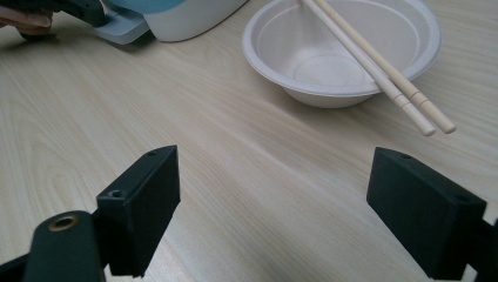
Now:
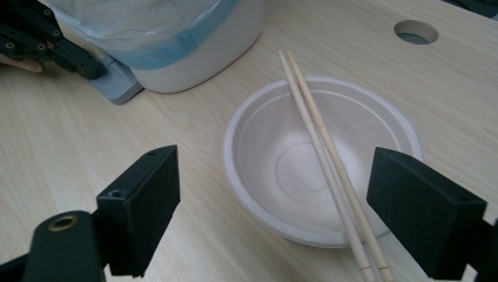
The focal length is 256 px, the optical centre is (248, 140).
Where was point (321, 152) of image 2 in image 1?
[337, 29]
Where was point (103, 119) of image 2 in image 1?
[123, 69]
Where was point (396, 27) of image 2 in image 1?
out of view
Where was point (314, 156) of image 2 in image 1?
[329, 64]
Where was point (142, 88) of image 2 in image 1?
[155, 39]
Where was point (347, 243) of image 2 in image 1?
[376, 88]
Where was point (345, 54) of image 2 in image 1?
out of view
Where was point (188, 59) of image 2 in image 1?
out of view
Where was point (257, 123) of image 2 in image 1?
[271, 35]
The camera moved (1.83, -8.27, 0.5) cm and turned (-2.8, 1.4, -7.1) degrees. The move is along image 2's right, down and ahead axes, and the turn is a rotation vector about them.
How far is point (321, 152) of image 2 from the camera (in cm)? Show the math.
Same point in image 1: (337, 29)
Lens distortion: small
Corrected for the turn = (337, 29) rotated by (2.8, -1.4, 7.1) degrees = (346, 27)
Shift in y = 27 - 152 = -125 px
Pixels from centre = 27 - 140 = -113 px
Depth = (focal length * move down - pixels from centre * move ahead) / shift = (256 * (-8.27) - (-113) * 0.5) / (-125) = (-2117.12 - (-56.5)) / (-125) = -2060.62 / (-125) = 16.5 cm
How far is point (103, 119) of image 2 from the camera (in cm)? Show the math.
Same point in image 1: (123, 69)
Lens distortion: small
Corrected for the turn = (123, 69) rotated by (2.8, -1.4, 7.1) degrees = (124, 39)
Shift in y = 39 - 119 = -80 px
Pixels from centre = 39 - 140 = -101 px
Depth = (focal length * move down - pixels from centre * move ahead) / shift = (256 * (-8.27) - (-101) * 0.5) / (-80) = (-2117.12 - (-50.5)) / (-80) = -2066.62 / (-80) = 25.8 cm
